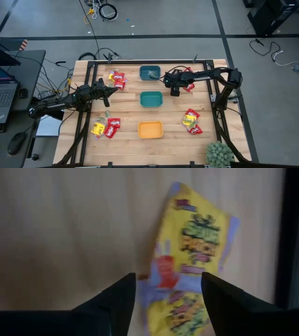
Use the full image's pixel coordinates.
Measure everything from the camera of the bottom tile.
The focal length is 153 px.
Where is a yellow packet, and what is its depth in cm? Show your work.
Pixel: (191, 252)
Opposite edges: (179, 289), (206, 200)
Apparent size = √((206 − 179)² + (289 − 200)²) = 93 px
True size ≈ 7.8 cm
Depth = focal length × true size ÷ apparent size = 153 × 7.8 ÷ 93 = 12.8 cm
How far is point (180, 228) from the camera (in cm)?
11.7
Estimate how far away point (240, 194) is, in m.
0.149
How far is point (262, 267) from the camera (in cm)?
18.6
